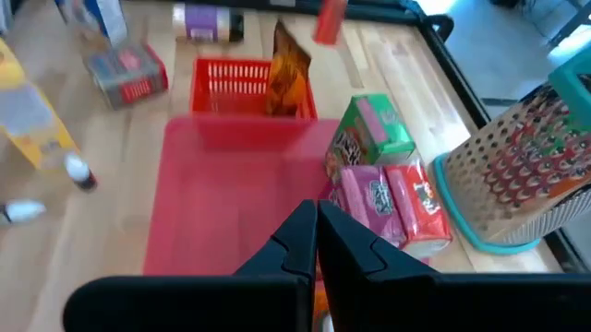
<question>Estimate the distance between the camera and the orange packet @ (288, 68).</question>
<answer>370 millimeters</answer>
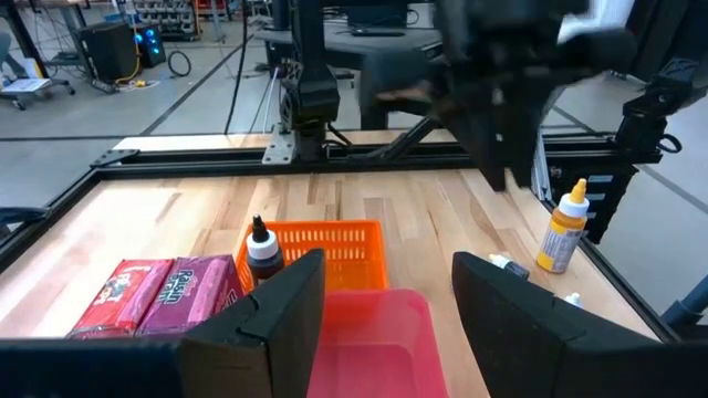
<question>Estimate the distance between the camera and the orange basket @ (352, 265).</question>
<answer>433 millimeters</answer>
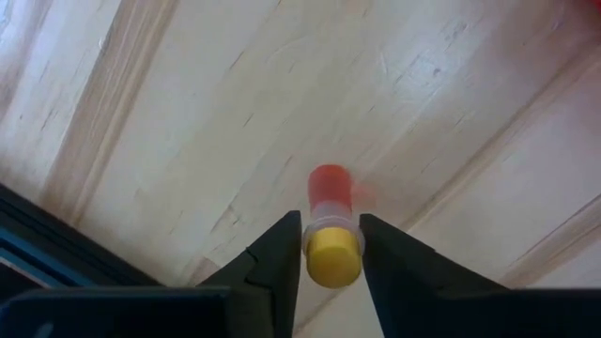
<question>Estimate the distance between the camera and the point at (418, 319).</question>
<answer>64 millimeters</answer>
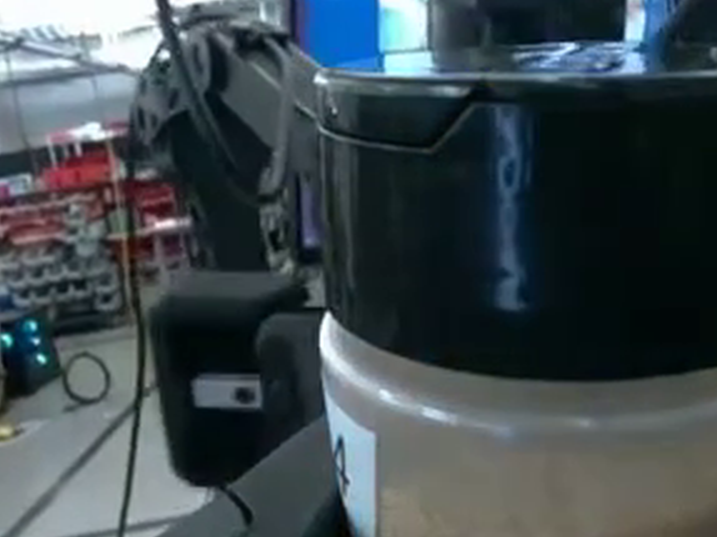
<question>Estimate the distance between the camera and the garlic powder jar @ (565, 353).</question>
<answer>59 millimeters</answer>
